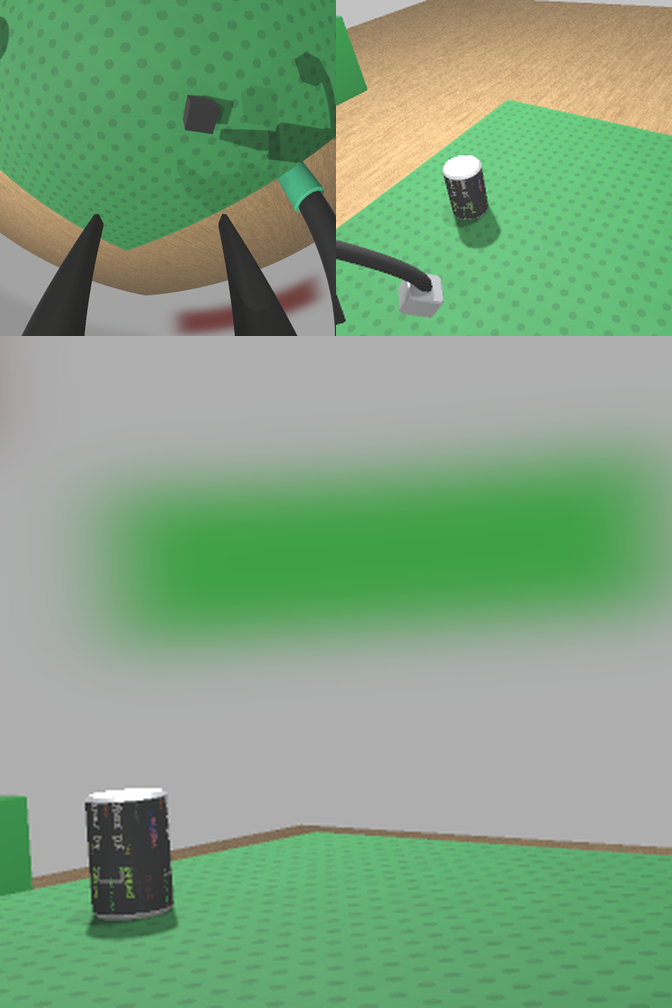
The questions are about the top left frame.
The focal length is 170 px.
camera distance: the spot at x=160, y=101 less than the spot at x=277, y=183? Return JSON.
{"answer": true}
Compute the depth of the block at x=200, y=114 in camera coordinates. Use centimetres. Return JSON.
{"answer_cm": 17.6}
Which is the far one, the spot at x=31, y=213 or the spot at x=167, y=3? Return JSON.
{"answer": "spot at x=31, y=213"}
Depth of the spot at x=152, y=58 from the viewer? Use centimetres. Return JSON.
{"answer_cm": 16.5}
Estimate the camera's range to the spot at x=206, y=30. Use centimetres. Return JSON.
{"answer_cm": 14.3}
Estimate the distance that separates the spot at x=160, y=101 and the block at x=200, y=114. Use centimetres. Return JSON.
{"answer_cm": 5.5}
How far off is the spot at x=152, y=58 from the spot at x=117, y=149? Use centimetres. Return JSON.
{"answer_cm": 13.6}
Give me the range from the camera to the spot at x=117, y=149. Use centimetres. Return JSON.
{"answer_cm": 24.2}
